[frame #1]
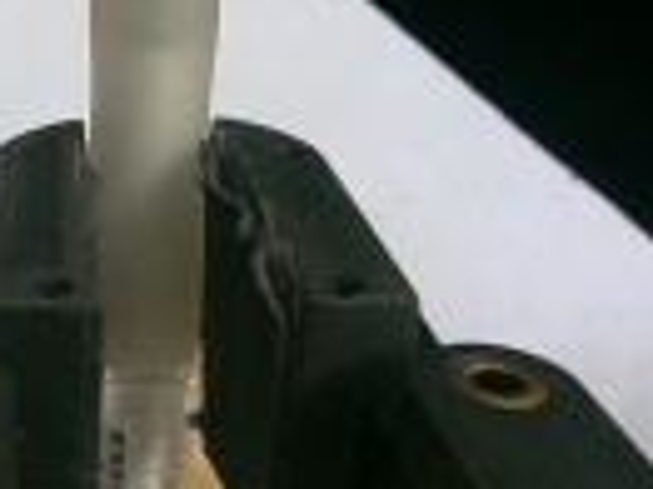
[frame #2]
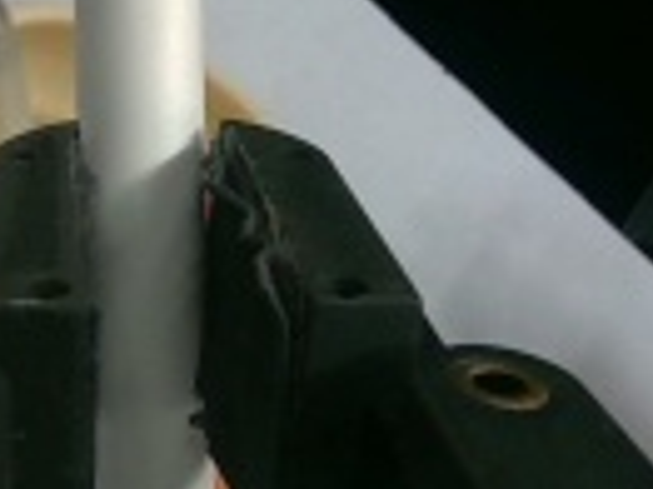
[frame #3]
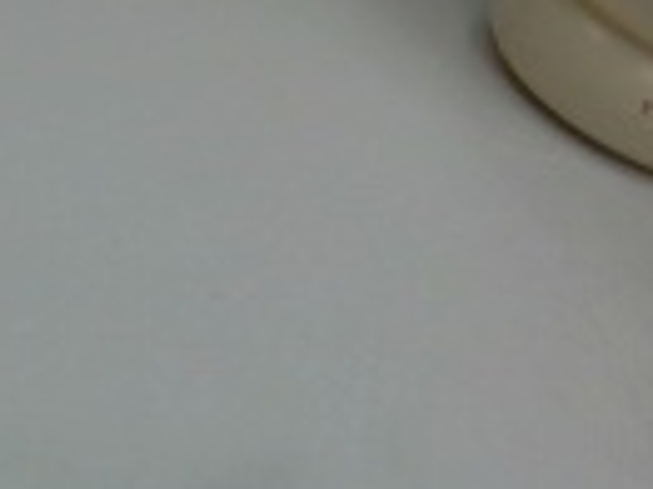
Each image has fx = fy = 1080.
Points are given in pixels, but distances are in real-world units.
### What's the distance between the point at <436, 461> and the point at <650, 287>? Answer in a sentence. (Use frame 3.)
I'd say 4.1 in.

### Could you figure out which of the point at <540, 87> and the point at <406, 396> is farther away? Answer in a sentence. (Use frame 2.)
The point at <540, 87> is more distant.

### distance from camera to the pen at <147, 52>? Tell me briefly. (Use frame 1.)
About 3.6 in from the camera.

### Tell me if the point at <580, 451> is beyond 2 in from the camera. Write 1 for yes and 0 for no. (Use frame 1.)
1

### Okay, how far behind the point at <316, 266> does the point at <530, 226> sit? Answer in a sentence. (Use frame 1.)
The gap is 13.1 in.

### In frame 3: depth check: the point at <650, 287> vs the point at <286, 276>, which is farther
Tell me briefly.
the point at <650, 287>

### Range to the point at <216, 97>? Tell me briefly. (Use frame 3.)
Depth: 10.9 in.

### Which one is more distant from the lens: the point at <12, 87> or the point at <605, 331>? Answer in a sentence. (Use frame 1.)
It's the point at <605, 331>.

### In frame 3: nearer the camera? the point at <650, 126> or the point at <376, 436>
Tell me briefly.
Looks like the point at <376, 436>.

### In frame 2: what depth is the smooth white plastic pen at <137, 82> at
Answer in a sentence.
The smooth white plastic pen at <137, 82> sits about 3.5 in away.

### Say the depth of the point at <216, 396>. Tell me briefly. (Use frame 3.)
Looks like 8.0 in.

